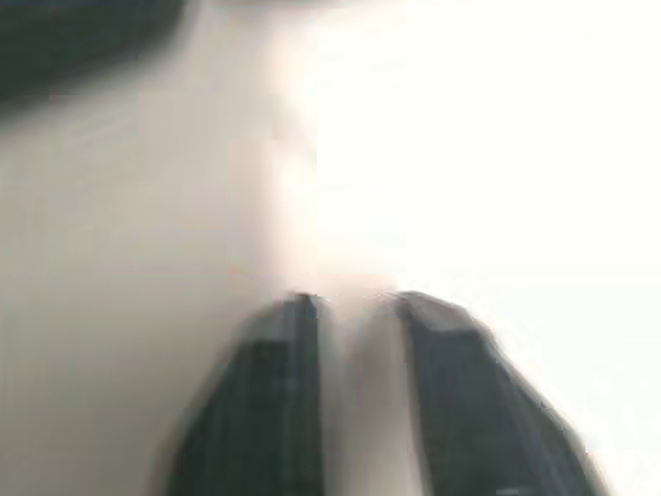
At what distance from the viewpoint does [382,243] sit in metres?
0.104

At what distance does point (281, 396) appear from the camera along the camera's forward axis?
66 millimetres

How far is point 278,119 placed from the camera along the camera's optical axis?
0.354 ft

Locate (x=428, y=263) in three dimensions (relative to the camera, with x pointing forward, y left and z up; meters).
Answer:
(0.104, -0.018, -0.003)

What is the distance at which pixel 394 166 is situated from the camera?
0.355 ft

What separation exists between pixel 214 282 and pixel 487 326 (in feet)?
0.164

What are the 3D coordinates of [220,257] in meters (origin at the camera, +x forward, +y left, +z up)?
(0.100, 0.020, -0.002)

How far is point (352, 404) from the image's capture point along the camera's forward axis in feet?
0.293

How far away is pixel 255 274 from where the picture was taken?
100mm

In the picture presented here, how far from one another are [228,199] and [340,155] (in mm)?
23

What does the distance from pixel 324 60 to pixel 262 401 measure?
0.072 metres

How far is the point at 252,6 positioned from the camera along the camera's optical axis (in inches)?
4.39

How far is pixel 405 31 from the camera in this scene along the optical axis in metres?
0.113

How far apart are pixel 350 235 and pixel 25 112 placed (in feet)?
0.213

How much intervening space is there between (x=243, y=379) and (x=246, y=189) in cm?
4.6

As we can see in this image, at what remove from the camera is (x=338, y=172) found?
0.351ft

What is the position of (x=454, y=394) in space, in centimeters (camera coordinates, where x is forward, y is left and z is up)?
(6.8, -1.5, -1.8)
